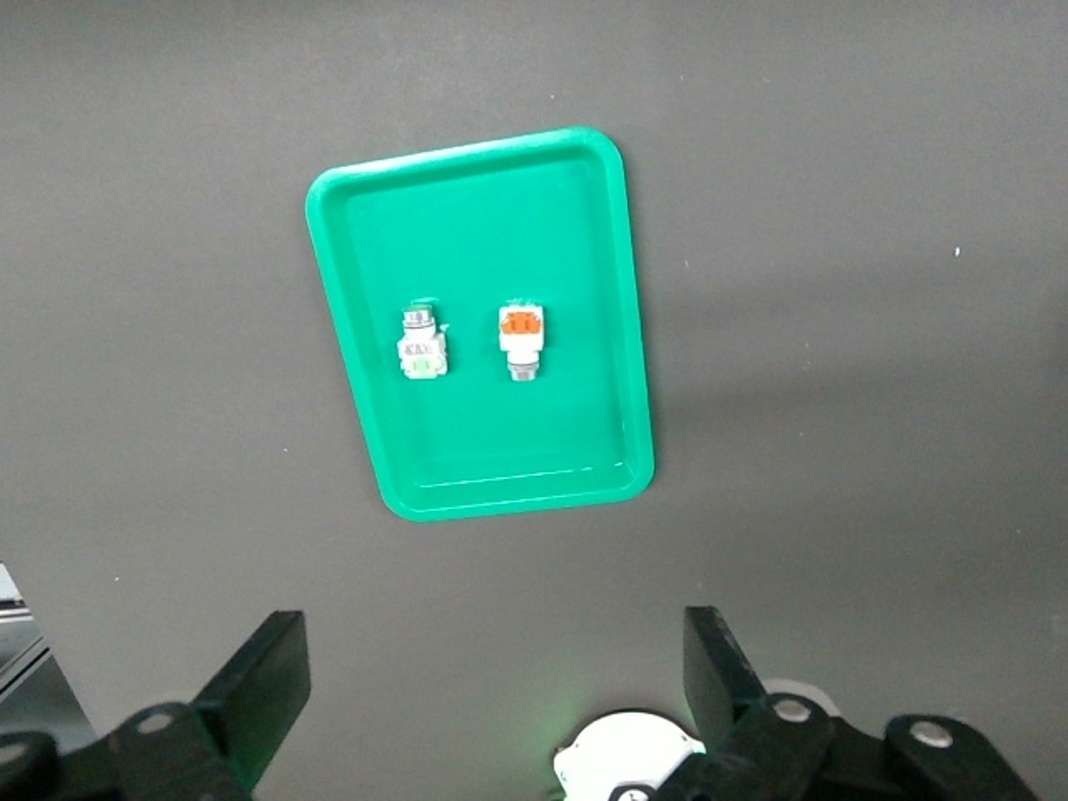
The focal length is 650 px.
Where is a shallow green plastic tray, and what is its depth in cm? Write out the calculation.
Location: (473, 229)
Edges: (458, 147), (510, 511)
Size in pixels = √((510 - 458)² + (511 - 147)²) = 368 px
Actual size ≈ 33.4 cm
Distance = focal length · actual size / size in pixels = 650 · 33.4 / 368 = 59.0 cm
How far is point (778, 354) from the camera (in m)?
0.58
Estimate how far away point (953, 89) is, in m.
0.50
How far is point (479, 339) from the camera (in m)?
0.60
